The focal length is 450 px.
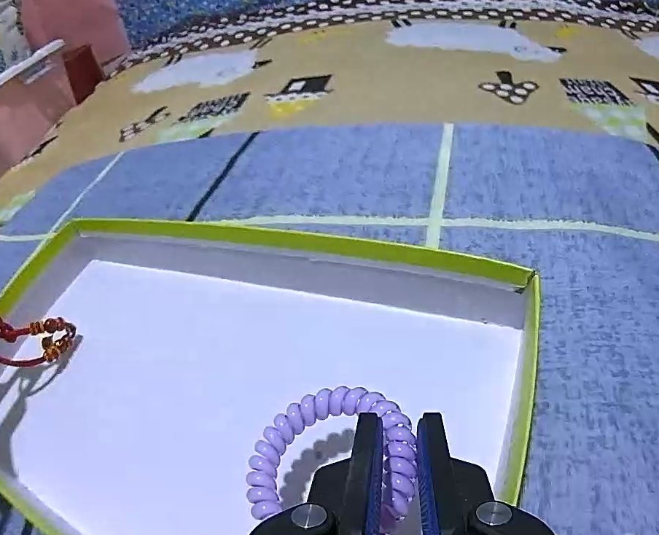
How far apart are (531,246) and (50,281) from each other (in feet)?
0.938

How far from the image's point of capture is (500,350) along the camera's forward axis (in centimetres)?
16.7

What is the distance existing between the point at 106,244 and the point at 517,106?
0.465 meters

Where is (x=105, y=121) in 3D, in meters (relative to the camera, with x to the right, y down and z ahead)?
(-0.430, -0.282, 0.745)

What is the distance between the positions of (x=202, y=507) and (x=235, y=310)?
3.78 inches

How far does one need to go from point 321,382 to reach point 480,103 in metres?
0.454

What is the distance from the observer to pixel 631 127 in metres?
0.419

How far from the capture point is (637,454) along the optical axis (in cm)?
12.0

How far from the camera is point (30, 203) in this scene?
15.37 inches

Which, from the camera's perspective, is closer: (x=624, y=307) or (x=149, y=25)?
(x=624, y=307)

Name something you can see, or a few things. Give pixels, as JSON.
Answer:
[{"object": "bracelet", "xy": [38, 342]}]

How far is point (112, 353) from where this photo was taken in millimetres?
209

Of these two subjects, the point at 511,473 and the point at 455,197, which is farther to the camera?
the point at 455,197

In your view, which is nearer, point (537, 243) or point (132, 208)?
point (537, 243)

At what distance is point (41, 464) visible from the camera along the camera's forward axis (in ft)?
0.542

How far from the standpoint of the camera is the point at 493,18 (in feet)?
2.875

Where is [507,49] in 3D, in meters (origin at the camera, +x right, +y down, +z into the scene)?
(0.296, -0.393, 0.681)

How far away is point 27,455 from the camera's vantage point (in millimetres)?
170
